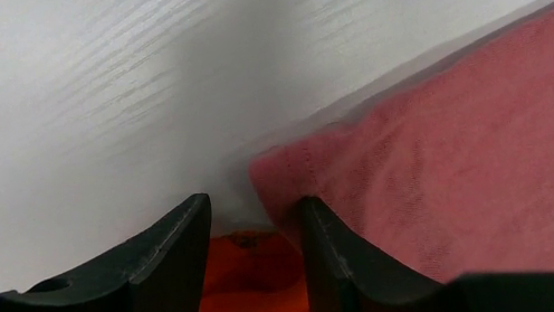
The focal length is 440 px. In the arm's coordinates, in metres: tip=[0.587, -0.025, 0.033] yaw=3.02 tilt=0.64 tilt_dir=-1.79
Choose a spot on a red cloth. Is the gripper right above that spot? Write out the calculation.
Red cloth: at (496, 166)
Spot straight below the gripper: (256, 205)
Offset right in the picture ≈ 0.083 m
Offset up in the picture ≈ 0.013 m
Picture right, in the arm's axes = (cos(yaw), sin(yaw)) = (cos(3.02), sin(3.02)) = (-0.993, 0.121)
Picture up, in the arm's axes = (-sin(yaw), cos(yaw)) = (-0.121, -0.993)
Move = offset right × picture right + offset up × picture up = 0.083 × (-0.993, 0.121) + 0.013 × (-0.121, -0.993) = (-0.084, -0.003) m
New position = tip + move = (0.587, -0.025) + (-0.084, -0.003) = (0.503, -0.028) m
Distance to move = √((-0.084)² + (-0.003)²) = 0.084 m
Lined up (within 0.02 m)? 0.084 ≥ 0.02, so no
